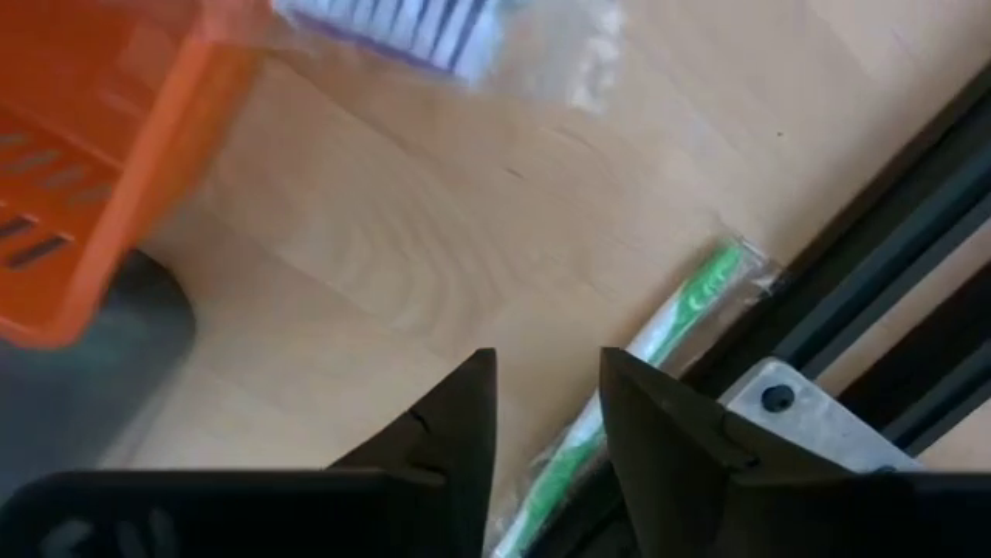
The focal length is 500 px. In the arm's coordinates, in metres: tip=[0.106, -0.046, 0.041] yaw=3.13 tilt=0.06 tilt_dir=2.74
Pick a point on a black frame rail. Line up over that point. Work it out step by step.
Black frame rail: pixel (867, 295)
Where the gripper would land: (523, 281)
Error right in the picture ~ 0.104 m
Error up in the picture ~ -0.003 m
Picture right, in the arm's axes = (cos(yaw), sin(yaw)) = (cos(3.13), sin(3.13)) = (-1.000, 0.012)
Picture up, in the arm's axes = (-sin(yaw), cos(yaw)) = (-0.012, -1.000)
Move = error right * picture right + error up * picture up = 0.104 * (-1.000, 0.012) + (-0.003) * (-0.012, -1.000) = (-0.104, 0.004) m
Target = tip + move = (0.106, -0.046) + (-0.104, 0.004) = (0.002, -0.042) m
Distance to move = sqrt((-0.104)**2 + 0.004**2) = 0.104 m
Lined up before moving (within 0.02 m)? 0.104 >= 0.02, so no
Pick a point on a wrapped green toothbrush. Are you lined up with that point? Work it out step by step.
Wrapped green toothbrush: pixel (682, 316)
Where the gripper would land: (523, 281)
Error right in the picture ~ 0.051 m
Error up in the picture ~ -0.013 m
Picture right, in the arm's axes = (cos(yaw), sin(yaw)) = (cos(3.13), sin(3.13)) = (-1.000, 0.012)
Picture up, in the arm's axes = (-sin(yaw), cos(yaw)) = (-0.012, -1.000)
Move = error right * picture right + error up * picture up = 0.051 * (-1.000, 0.012) + (-0.013) * (-0.012, -1.000) = (-0.051, 0.014) m
Target = tip + move = (0.106, -0.046) + (-0.051, 0.014) = (0.055, -0.032) m
Distance to move = sqrt((-0.051)**2 + 0.014**2) = 0.053 m
Lined up (within 0.02 m)? 0.053 >= 0.02, so no
